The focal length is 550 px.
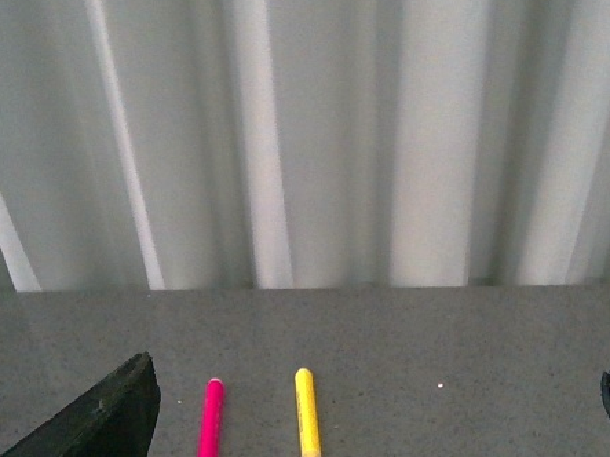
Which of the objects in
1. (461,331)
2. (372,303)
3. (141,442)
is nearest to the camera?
(141,442)

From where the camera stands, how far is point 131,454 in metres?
0.089

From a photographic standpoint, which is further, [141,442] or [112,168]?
[112,168]

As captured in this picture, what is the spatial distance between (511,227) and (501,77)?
187 millimetres

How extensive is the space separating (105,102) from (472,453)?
18.86 inches

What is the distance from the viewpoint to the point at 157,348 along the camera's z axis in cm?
56.4

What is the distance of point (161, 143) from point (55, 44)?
5.86 inches

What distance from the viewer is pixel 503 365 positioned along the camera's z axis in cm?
51.9

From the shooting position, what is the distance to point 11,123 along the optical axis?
1.910 feet

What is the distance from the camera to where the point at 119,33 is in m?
0.516

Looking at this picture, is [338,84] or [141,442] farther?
[338,84]

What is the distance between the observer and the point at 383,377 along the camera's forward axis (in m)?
0.509

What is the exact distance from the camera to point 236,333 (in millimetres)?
582

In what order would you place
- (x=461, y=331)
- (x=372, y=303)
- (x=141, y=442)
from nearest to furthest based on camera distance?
(x=141, y=442), (x=461, y=331), (x=372, y=303)

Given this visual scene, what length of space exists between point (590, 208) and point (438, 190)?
171 mm

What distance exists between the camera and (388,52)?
56.2 cm

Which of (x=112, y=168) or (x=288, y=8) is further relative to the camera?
(x=112, y=168)

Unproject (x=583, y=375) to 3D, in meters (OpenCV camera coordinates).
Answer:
(0.265, 0.140, 0.503)

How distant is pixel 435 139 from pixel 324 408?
0.296 m

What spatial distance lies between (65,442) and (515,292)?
62.1 cm

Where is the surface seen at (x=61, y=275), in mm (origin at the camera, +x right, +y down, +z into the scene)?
(-299, 59, 684)

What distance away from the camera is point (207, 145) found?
2.016 ft

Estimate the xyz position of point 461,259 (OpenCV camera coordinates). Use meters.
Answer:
(0.187, 0.037, 0.643)
